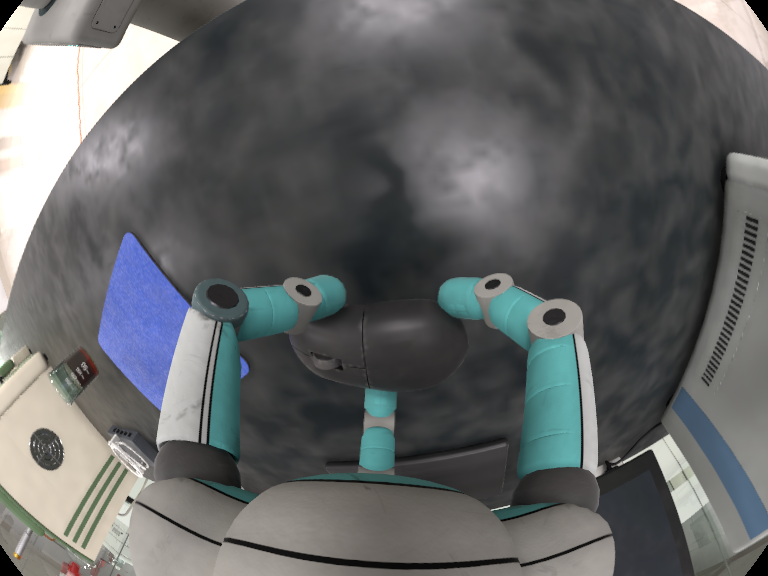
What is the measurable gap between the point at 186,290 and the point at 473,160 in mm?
271

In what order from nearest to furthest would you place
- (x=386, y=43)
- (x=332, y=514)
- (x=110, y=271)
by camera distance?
1. (x=332, y=514)
2. (x=386, y=43)
3. (x=110, y=271)

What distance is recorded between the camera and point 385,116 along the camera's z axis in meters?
0.160

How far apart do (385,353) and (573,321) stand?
92mm

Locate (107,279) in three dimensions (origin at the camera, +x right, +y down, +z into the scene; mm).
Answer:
(-342, -11, 223)

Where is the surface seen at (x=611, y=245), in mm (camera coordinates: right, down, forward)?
(199, -37, 184)

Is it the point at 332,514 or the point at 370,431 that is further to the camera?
the point at 370,431

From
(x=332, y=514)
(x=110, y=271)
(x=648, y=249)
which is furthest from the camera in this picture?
(x=110, y=271)

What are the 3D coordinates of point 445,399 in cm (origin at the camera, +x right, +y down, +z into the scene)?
(6.2, 11.1, 25.9)

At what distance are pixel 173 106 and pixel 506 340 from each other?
1.167ft

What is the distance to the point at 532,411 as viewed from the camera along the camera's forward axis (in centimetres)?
6.5

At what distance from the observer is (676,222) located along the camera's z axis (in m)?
0.166

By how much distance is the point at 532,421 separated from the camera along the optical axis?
62 millimetres

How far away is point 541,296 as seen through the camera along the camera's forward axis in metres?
0.208

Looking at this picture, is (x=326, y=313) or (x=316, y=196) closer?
(x=326, y=313)

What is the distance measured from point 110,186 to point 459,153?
33.8 centimetres

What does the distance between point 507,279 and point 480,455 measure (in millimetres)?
269

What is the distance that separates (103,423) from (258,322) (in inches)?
34.67

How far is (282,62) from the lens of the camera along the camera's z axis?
0.142 m

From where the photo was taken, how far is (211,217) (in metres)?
0.192

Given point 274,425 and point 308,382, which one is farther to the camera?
point 274,425

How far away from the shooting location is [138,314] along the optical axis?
0.770ft

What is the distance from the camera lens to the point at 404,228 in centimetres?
19.1
